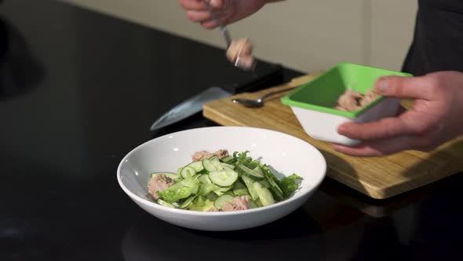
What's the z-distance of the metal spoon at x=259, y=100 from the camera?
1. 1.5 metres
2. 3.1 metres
1.
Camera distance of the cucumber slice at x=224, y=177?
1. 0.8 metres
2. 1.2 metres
2.
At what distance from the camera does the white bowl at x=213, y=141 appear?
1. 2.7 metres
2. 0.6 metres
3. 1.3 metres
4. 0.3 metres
3.
